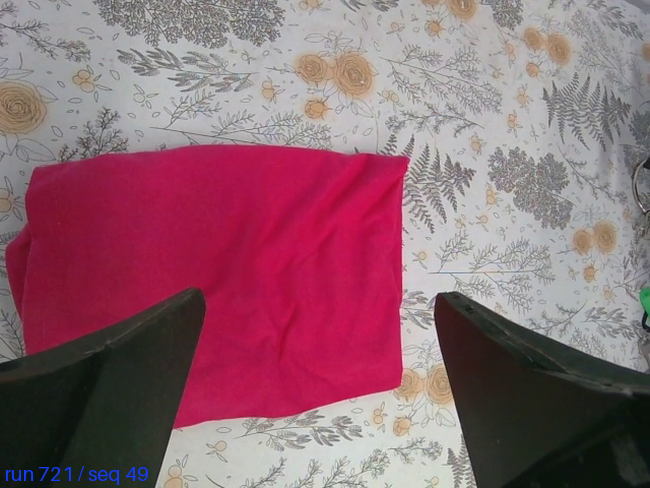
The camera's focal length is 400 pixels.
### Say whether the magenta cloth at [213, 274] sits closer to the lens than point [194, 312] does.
no

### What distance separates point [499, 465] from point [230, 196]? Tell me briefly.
The distance separating point [499, 465] and point [230, 196] is roughly 10.3 inches.

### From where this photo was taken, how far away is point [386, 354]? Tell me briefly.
Point [386, 354] has a depth from the camera of 13.8 inches.

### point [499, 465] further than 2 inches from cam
yes

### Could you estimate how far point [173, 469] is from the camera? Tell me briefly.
Point [173, 469] has a depth from the camera of 11.7 inches.

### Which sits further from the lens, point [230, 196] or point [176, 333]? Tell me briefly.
For point [176, 333] versus point [230, 196], the deeper object is point [230, 196].

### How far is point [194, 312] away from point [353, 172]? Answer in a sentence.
A string stretched from point [194, 312] to point [353, 172] would measure 9.4 inches.

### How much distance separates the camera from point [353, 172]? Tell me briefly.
Looking through the camera, point [353, 172] is about 13.7 inches away.

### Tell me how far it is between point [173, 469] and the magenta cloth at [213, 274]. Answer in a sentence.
In the real scene, point [173, 469] and the magenta cloth at [213, 274] are separated by 6.0 inches, point to point.

